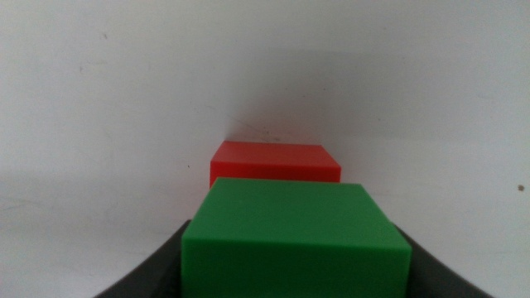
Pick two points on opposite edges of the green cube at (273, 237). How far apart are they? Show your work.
Actual size ≈ 5.2 cm
Edge pixels: (181, 237), (403, 237)
Size in the image = 403 - 181 = 222 px
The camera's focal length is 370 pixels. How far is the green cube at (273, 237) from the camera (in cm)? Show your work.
Depth = focal length · actual size / size in the image = 370 · 5.2 / 222 = 8.7 cm
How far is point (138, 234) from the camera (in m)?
0.19
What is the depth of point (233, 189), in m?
0.12
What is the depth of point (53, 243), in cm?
18.9
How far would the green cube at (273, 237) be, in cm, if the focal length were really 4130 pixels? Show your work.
Depth = focal length · actual size / size in the image = 4130 · 5.2 / 222 = 96.7 cm
